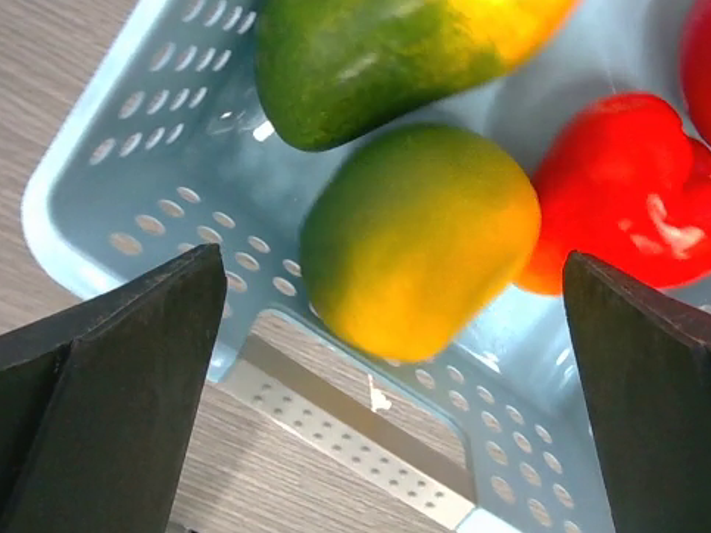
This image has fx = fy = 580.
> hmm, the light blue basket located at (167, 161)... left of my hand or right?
Left
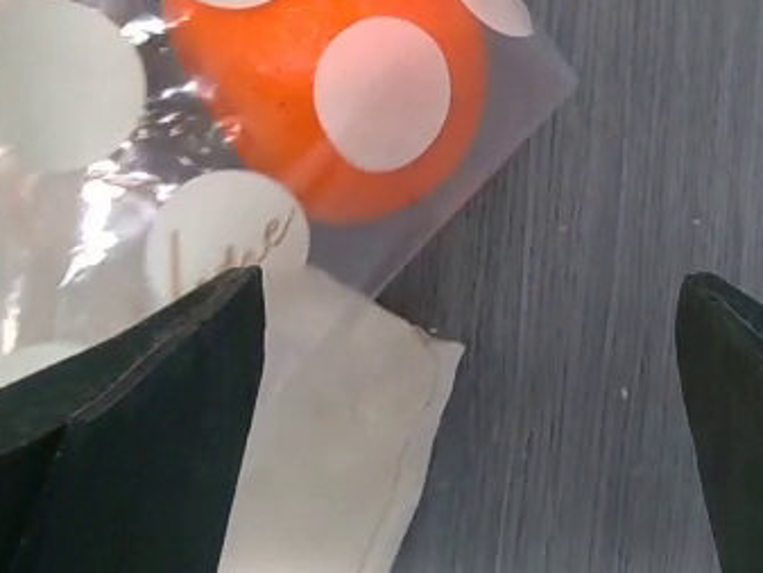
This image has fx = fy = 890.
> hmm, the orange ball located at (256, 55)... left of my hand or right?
Left
